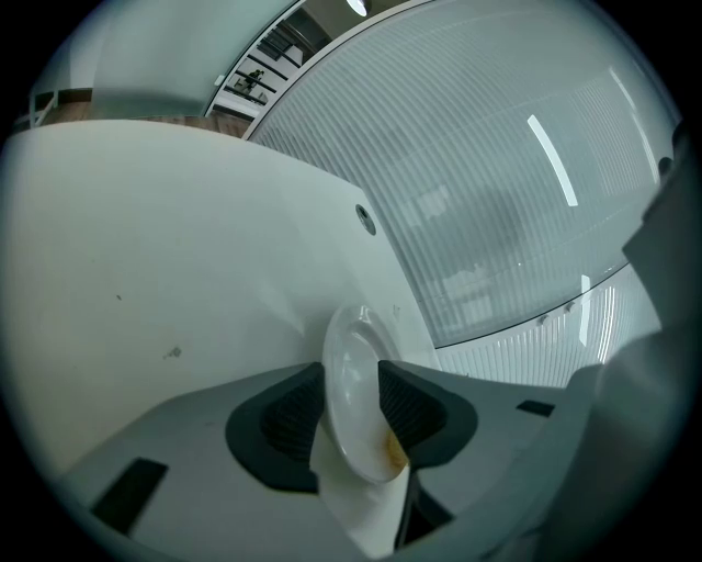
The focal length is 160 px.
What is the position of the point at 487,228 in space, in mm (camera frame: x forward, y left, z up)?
(318, -327, 119)

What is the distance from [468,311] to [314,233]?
44.7cm

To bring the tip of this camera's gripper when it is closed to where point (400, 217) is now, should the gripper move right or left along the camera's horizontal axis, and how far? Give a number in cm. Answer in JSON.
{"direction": "right", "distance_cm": 12.3}

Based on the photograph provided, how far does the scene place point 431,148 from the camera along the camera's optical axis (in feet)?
1.04

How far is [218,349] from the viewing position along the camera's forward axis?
66 mm

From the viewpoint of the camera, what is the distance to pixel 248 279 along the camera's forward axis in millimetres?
92

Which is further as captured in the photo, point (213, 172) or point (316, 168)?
point (316, 168)

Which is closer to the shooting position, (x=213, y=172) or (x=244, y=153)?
(x=213, y=172)

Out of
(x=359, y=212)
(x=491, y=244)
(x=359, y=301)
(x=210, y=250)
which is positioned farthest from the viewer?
(x=491, y=244)

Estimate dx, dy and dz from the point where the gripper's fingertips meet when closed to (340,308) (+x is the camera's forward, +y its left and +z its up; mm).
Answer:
(29, 16, 28)

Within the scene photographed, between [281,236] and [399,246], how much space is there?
1.174 feet

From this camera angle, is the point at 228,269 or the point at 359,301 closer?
the point at 228,269

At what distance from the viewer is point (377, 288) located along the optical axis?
237 millimetres

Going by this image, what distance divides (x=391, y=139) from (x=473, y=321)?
1.751 ft

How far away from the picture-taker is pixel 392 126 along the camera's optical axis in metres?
0.33

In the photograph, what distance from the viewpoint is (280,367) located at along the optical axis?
8.9 cm

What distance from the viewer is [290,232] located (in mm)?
134

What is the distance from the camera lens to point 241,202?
10.2 cm

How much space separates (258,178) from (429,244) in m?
0.39

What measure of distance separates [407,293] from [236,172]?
34.3 centimetres

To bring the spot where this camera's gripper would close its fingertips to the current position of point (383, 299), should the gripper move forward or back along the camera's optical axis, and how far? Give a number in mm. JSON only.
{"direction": "forward", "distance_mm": 129}

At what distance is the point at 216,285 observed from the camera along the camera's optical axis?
75 mm

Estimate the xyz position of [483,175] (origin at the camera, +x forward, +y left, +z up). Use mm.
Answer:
(285, -311, 242)

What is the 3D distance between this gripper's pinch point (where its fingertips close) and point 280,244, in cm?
10.2

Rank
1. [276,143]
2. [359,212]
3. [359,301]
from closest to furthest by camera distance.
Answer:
[359,301] → [359,212] → [276,143]

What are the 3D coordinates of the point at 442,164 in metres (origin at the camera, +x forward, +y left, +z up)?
(0.318, -0.222, 0.275)

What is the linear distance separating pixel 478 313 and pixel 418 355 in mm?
244
